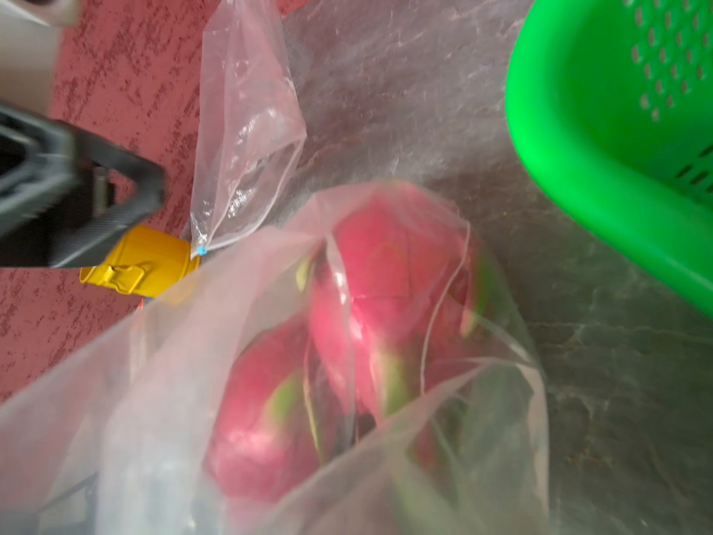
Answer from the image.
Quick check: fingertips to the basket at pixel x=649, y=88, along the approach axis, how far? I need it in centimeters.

8.7 cm.

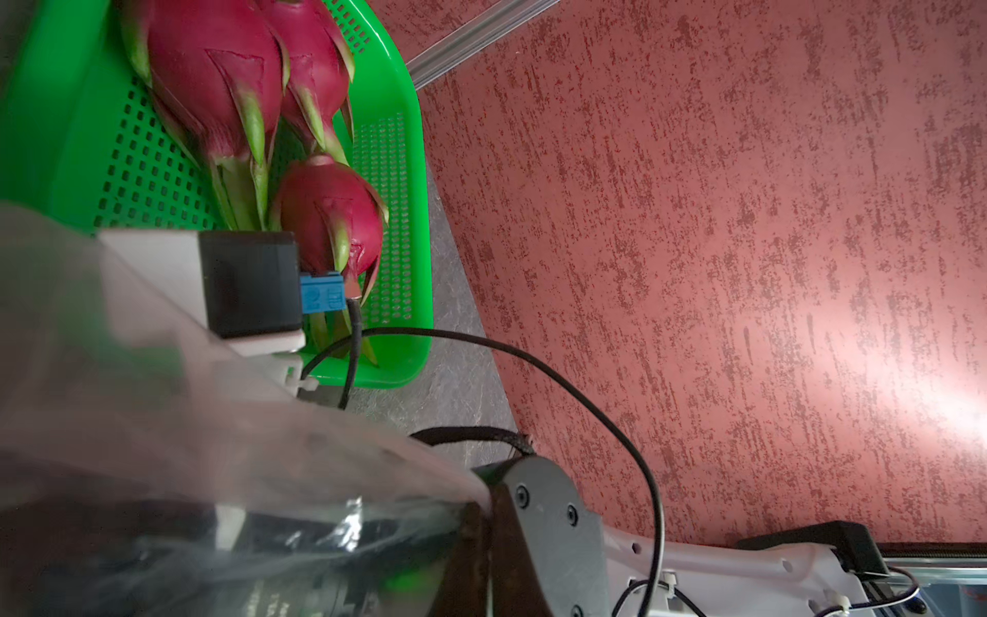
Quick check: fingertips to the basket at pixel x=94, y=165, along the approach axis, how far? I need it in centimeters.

16.5 cm.

